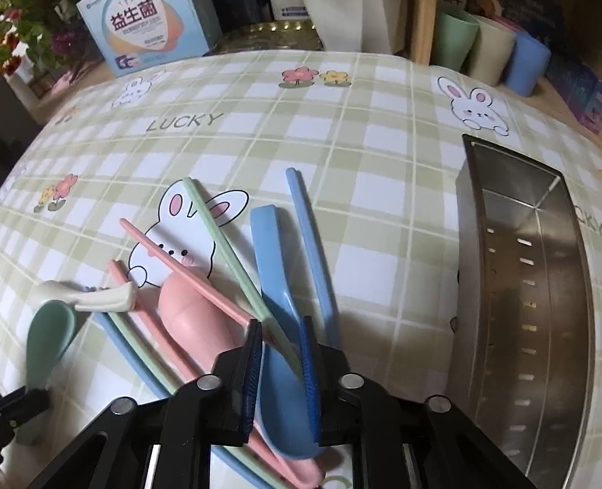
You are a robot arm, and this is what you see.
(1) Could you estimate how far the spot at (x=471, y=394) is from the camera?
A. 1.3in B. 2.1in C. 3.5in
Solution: C. 3.5in
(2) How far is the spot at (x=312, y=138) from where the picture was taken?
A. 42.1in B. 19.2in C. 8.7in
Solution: C. 8.7in
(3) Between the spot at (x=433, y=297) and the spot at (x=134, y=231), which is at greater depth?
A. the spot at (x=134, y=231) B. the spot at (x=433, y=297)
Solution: A. the spot at (x=134, y=231)
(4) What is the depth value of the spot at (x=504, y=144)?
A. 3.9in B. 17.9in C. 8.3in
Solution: C. 8.3in
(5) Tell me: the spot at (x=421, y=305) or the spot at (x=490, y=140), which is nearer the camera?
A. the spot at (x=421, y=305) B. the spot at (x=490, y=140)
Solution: A. the spot at (x=421, y=305)
